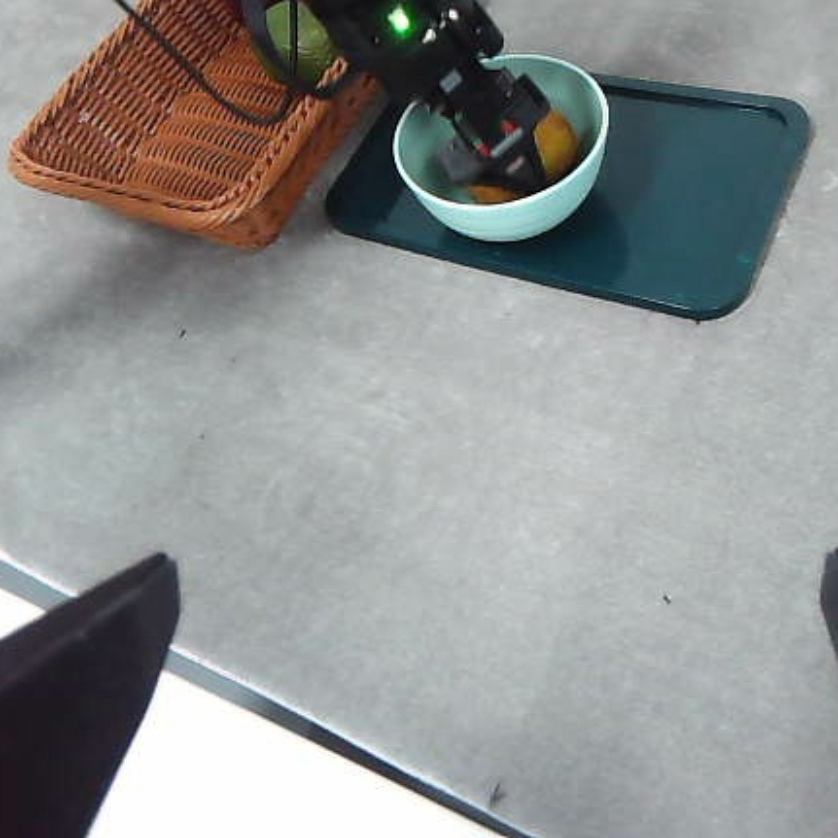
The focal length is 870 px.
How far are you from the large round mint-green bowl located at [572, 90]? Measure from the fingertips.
0.421 m
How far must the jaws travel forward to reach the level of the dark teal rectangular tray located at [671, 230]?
0.382 m
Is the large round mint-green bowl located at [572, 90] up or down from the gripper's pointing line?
up
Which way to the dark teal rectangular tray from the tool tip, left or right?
right
